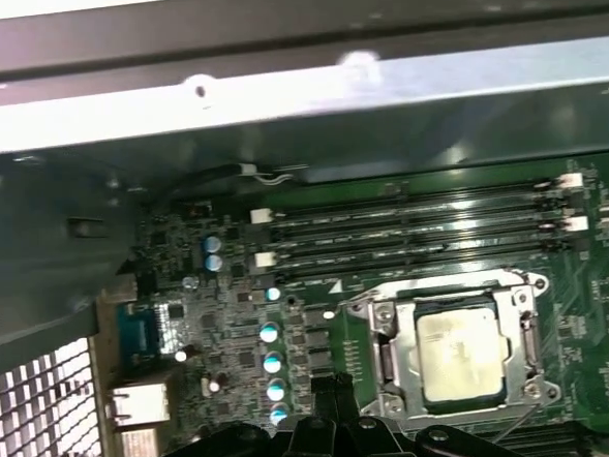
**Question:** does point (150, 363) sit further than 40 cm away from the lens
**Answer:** no

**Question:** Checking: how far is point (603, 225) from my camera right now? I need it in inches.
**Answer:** 8.2 in

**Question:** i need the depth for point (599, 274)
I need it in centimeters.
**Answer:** 20.6 cm

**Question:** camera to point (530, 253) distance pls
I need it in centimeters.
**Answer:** 20.5 cm

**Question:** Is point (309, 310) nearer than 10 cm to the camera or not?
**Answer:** no

